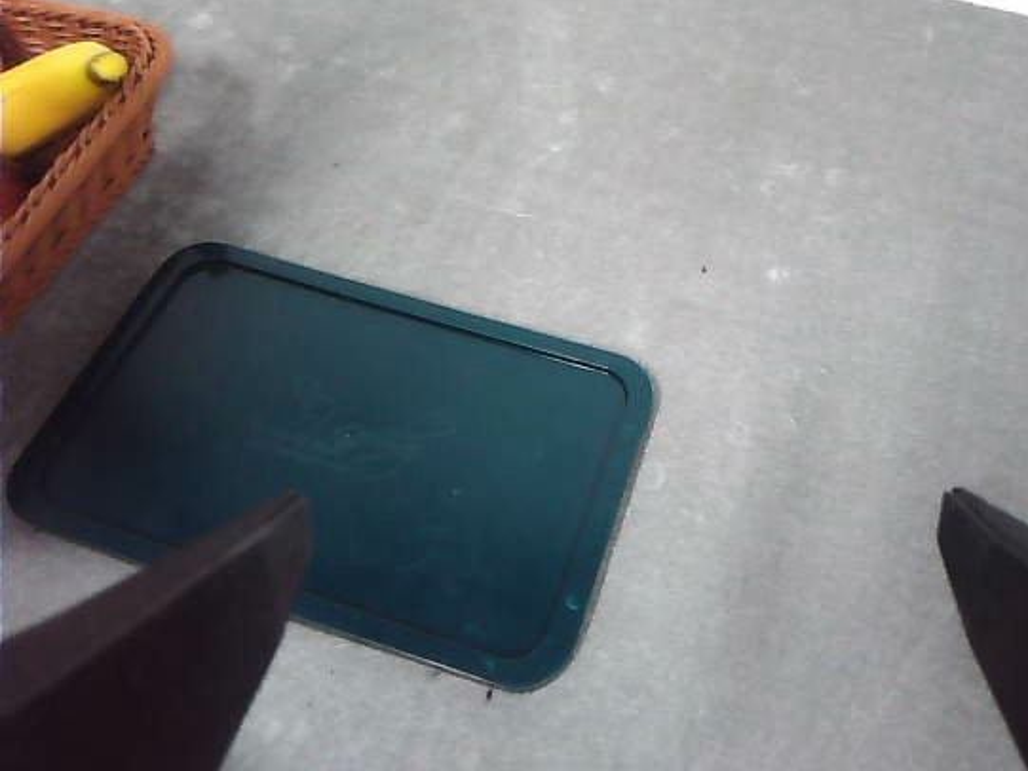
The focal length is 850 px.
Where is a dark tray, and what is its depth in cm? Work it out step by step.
Position in the image: (341, 456)
Edges: (90, 362), (613, 540)
Size in the image = √((613 − 90)² + (540 − 362)²) = 552 px
True size ≈ 27.0 cm
Distance from the camera = focal length × true size ÷ size in the image = 850 × 27.0 ÷ 552 = 41.6 cm
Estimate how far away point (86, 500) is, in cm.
38.6
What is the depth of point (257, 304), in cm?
44.6
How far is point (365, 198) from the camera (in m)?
0.494
